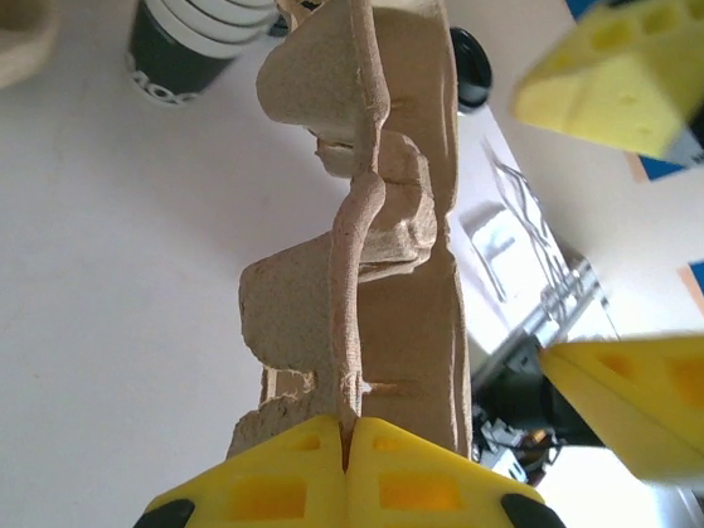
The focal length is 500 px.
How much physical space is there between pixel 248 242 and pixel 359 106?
31.4cm

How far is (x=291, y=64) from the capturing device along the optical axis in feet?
0.433

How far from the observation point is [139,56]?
35.4 centimetres

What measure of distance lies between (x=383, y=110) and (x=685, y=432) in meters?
0.091

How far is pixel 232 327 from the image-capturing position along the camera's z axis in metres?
0.393

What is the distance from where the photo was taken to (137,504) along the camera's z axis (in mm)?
322

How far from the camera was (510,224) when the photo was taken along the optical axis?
26.01 inches

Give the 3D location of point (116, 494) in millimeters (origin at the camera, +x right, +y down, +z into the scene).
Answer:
(-153, 150, 316)

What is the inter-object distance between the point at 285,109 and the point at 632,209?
0.686 meters

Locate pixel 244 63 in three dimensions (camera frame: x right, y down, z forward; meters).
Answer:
(-0.101, -0.189, 0.462)

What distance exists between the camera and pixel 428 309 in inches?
6.79

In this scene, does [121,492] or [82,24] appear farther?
[82,24]

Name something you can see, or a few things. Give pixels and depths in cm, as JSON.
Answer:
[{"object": "black lid", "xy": [470, 68], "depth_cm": 46.7}, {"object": "takeout coffee", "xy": [181, 38], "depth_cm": 31.6}]

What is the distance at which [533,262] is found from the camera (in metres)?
0.672

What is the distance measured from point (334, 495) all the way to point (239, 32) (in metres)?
0.315

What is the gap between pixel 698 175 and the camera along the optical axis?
62.4 cm

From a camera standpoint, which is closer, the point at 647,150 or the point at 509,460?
the point at 647,150

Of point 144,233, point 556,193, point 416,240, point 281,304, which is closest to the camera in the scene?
point 281,304
